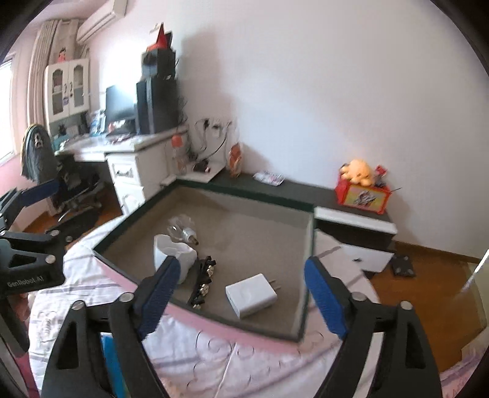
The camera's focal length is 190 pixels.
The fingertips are 11.4 cm off the bed.
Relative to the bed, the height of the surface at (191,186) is 4.1 cm.
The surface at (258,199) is 3.9 cm above the bed.
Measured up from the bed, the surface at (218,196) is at 3.1 cm.
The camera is 21.8 cm above the bed.
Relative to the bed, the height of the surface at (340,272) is 0.0 cm.
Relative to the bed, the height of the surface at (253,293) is 2.4 cm.
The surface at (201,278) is 1.5 cm above the bed.
